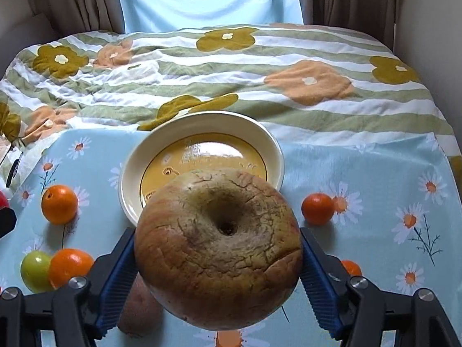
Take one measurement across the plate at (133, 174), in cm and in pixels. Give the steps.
Actual span ≈ 19.8 cm
Edge pixels: (119, 180), (276, 141)
Apparent span = sqrt((276 - 119)^2 + (180 - 141)^2) = 162 px
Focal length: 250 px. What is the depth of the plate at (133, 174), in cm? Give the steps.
Depth = focal length * actual span / apparent span = 250 * 19.8 / 162 = 30.6 cm
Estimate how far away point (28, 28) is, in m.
1.056
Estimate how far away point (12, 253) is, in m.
0.282
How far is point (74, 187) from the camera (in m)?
0.351
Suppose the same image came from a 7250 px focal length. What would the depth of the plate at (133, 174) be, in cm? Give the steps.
Depth = focal length * actual span / apparent span = 7250 * 19.8 / 162 = 886.1 cm
